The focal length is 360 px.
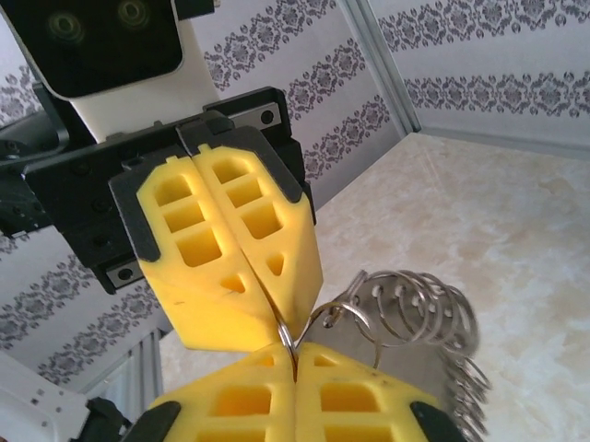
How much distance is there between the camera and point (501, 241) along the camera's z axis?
0.472 m

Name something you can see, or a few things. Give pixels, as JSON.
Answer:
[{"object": "keyring", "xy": [419, 313]}]

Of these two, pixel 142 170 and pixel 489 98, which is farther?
pixel 489 98

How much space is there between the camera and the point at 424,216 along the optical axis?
0.586 metres

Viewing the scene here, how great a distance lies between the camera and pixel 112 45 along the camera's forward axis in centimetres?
11.0

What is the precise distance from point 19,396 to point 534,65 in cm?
76.1

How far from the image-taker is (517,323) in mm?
384

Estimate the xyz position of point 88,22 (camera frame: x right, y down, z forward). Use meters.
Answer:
(-0.059, -0.058, 0.103)

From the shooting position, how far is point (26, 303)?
0.669 metres

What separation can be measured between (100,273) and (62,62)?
8.3 cm

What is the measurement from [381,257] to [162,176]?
1.631 ft

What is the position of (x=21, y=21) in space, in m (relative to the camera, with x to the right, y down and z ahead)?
(-0.073, -0.054, 0.096)

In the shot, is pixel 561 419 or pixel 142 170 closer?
pixel 142 170

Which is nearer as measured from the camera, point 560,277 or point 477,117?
point 560,277

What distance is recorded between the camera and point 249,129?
128 millimetres

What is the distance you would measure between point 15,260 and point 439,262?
0.713m

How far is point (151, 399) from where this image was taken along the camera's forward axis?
24.40 inches

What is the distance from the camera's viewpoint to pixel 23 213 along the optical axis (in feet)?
0.698
